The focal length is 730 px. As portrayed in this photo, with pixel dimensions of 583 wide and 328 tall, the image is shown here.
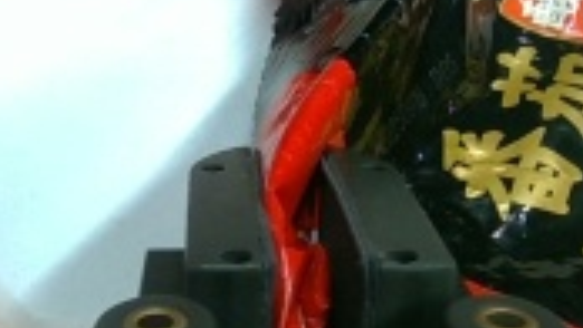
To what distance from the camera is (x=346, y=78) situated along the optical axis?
0.100 meters

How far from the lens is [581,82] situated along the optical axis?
13.3 cm

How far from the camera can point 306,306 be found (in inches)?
3.32

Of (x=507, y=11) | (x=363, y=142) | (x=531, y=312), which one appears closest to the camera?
(x=531, y=312)

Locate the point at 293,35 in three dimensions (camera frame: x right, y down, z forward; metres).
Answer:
(0.000, -0.020, 0.120)

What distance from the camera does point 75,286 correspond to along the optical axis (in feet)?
0.351

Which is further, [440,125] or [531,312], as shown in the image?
[440,125]

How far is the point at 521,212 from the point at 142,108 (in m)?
0.067

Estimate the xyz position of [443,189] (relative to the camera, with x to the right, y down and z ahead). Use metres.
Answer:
(0.023, 0.004, 0.115)

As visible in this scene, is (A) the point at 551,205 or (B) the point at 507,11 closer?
(A) the point at 551,205

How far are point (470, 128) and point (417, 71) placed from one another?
0.013 meters

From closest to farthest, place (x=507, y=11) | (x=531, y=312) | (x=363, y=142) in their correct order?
(x=531, y=312)
(x=363, y=142)
(x=507, y=11)

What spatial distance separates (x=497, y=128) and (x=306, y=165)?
0.140 ft

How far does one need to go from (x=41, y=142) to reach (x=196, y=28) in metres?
0.044

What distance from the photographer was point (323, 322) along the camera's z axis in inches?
3.34

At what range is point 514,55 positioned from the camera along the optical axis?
13.6 cm

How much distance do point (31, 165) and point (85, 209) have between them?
0.011 metres

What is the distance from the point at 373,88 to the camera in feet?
0.353

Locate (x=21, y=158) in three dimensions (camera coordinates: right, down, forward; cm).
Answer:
(-4.4, -0.1, 11.6)

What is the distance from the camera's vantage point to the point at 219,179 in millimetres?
94

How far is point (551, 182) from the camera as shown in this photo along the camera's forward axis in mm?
115
